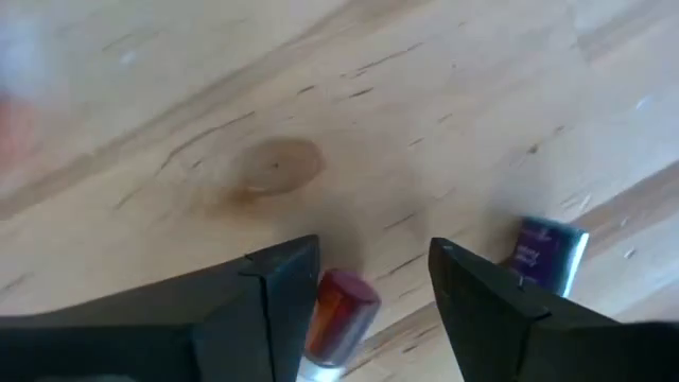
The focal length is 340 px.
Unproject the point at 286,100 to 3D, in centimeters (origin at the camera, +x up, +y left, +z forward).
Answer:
(2.5, 1.6, 9.5)

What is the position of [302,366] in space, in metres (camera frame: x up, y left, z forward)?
(-0.056, 0.014, 0.109)

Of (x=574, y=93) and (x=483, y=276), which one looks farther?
(x=574, y=93)

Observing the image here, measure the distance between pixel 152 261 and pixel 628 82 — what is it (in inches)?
6.17

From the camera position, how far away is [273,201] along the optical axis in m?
0.099

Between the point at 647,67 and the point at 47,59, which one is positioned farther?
the point at 647,67

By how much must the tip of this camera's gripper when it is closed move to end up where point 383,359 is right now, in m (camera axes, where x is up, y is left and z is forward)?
(-0.038, -0.002, 0.005)

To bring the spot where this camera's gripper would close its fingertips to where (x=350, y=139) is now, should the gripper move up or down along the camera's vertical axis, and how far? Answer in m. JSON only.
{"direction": "up", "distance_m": 0.033}

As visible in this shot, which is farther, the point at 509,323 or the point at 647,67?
the point at 647,67

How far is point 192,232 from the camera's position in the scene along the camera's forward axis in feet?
0.320

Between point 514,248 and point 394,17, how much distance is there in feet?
0.270

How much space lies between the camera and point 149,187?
3.68 inches

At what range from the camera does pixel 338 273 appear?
10.4 cm

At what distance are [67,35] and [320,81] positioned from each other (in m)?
0.064

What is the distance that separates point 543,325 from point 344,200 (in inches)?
2.37

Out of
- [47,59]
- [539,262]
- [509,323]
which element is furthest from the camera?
[539,262]

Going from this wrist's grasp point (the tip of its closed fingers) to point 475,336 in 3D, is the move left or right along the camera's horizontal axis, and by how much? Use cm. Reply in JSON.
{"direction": "right", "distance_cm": 1.8}

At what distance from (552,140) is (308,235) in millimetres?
83

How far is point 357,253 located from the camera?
10.6cm

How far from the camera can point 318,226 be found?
10.3cm

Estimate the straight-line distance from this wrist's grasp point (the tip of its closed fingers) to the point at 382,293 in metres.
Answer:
0.014

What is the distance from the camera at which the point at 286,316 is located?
0.071 m

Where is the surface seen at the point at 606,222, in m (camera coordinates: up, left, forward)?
(-0.011, -0.090, 0.118)

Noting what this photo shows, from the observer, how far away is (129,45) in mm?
86

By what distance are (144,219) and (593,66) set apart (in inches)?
5.59

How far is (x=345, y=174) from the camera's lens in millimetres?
101

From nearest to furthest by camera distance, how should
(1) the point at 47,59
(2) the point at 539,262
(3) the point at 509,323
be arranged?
(3) the point at 509,323 < (1) the point at 47,59 < (2) the point at 539,262
